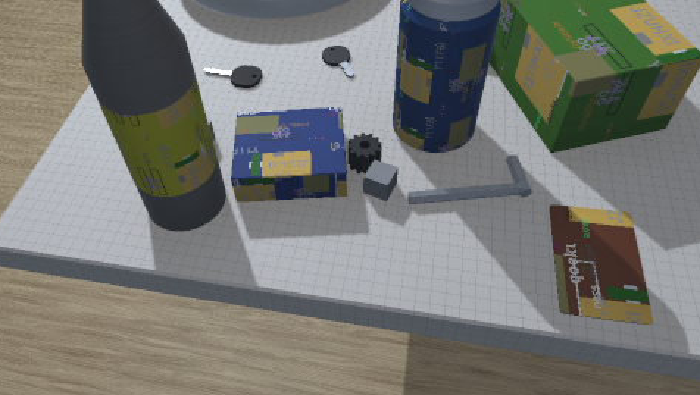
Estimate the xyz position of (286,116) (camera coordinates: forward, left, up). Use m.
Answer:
(0.450, 0.050, 0.063)

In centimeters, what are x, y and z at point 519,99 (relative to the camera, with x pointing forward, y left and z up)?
(48.9, -13.8, 8.1)

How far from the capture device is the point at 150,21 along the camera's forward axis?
30.2 cm

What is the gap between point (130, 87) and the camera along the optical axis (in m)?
0.311

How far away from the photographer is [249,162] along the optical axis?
0.421 metres

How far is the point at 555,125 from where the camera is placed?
1.461ft

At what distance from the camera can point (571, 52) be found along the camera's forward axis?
425 mm

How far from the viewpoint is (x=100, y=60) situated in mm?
304

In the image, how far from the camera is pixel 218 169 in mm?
411

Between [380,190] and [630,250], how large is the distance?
6.67 inches

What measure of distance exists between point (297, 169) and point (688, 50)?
0.285 metres

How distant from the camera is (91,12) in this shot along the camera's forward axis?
0.290m
